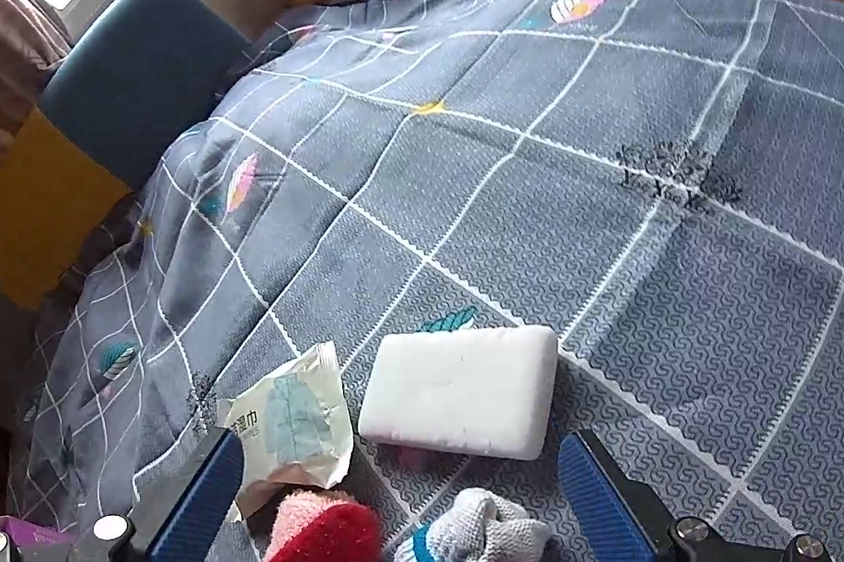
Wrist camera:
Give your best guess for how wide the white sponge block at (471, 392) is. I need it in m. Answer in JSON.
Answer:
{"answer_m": 0.06}
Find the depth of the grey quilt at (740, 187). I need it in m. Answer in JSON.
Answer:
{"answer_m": 0.18}
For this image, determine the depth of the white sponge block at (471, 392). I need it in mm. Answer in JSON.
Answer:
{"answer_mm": 199}
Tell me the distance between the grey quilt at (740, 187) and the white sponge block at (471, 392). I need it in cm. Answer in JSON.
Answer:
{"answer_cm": 17}
